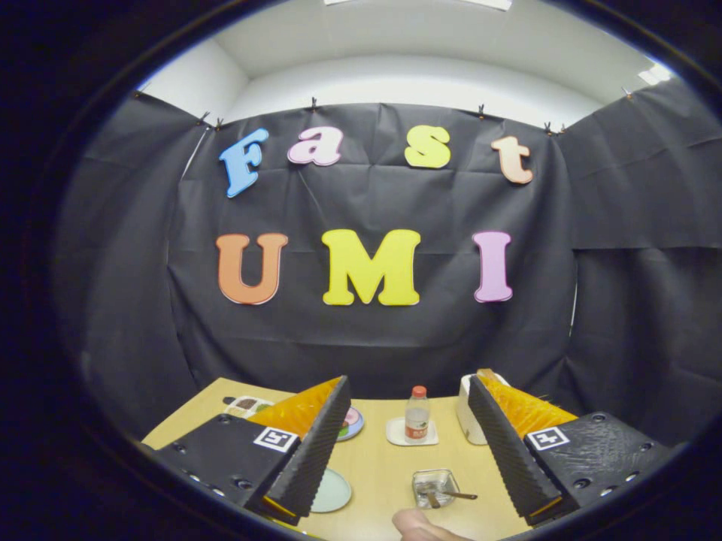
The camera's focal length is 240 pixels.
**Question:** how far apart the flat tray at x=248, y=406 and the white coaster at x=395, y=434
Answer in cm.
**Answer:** roughly 49.9cm

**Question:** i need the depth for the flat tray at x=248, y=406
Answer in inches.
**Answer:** Approximately 24.8in.

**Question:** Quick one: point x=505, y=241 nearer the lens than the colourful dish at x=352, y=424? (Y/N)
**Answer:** N

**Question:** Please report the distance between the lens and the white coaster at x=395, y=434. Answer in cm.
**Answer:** Approximately 52.2cm.

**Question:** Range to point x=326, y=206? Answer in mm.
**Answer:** About 813mm.

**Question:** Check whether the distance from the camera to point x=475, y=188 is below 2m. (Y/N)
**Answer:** Y

